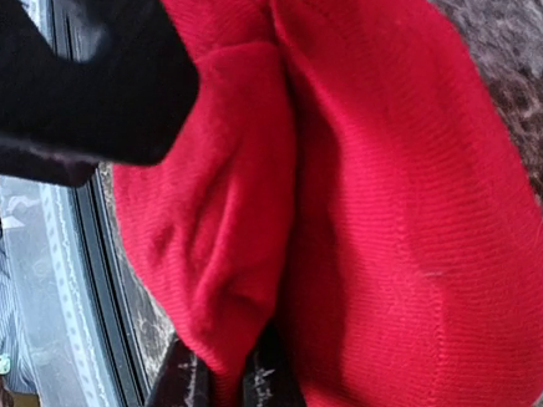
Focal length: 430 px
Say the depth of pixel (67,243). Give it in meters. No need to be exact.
about 0.22 meters
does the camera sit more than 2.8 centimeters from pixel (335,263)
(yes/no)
yes
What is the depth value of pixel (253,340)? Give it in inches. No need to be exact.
about 3 inches
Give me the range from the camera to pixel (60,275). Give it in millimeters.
about 248 millimeters
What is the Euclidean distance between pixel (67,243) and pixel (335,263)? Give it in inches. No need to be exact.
about 8 inches
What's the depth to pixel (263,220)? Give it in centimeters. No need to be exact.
about 6 centimeters
